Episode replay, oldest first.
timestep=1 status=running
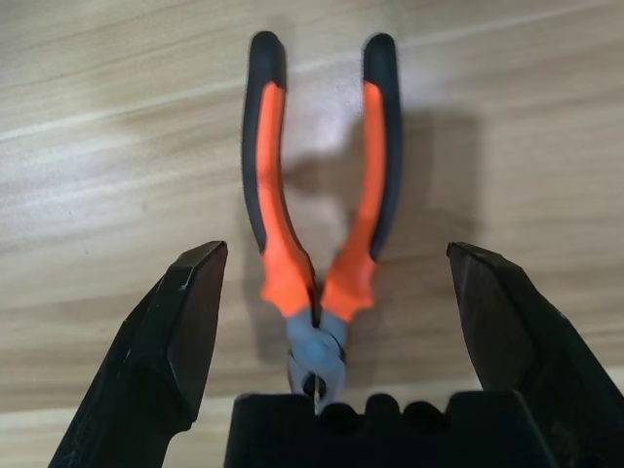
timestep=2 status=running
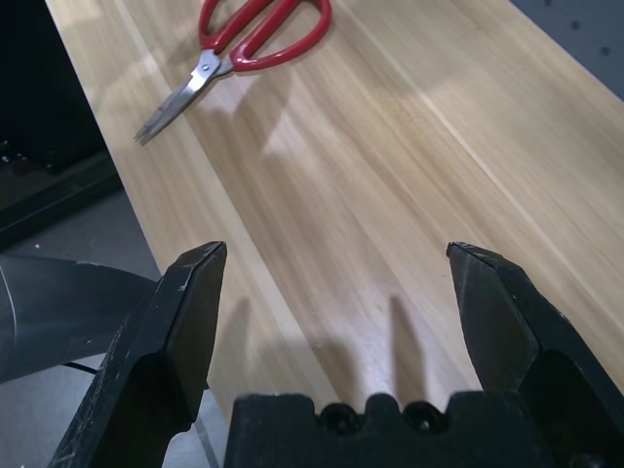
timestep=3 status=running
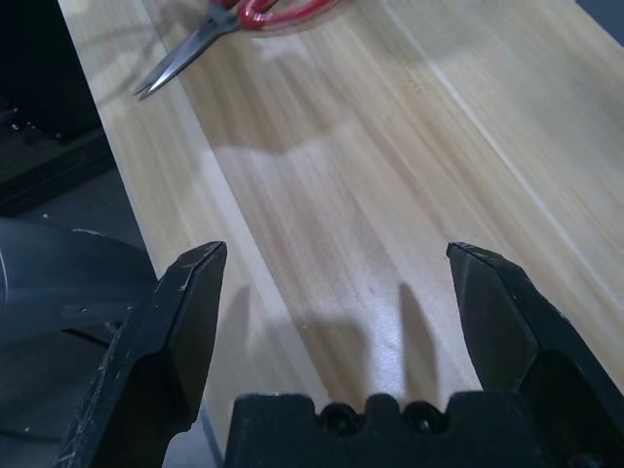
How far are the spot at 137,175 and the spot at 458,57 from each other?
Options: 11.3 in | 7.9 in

7.9 in

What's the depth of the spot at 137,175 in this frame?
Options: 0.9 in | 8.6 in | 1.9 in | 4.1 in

8.6 in

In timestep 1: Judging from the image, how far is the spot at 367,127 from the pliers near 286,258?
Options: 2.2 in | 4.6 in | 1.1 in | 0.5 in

2.2 in

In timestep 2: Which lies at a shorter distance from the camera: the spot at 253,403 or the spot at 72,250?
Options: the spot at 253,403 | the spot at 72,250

the spot at 253,403

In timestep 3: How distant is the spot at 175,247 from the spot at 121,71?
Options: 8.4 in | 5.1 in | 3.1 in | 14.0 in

5.1 in

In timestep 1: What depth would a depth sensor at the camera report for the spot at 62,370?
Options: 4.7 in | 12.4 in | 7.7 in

7.7 in

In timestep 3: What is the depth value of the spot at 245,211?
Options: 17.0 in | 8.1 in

8.1 in

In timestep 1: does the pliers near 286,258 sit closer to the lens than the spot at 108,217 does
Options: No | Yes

Yes

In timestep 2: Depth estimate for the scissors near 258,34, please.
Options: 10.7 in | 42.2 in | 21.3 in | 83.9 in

10.7 in

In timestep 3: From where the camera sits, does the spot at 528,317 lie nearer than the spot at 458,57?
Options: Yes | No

Yes

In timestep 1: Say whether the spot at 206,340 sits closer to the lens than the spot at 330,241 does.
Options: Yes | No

Yes

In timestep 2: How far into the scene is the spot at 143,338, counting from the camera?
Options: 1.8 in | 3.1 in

3.1 in

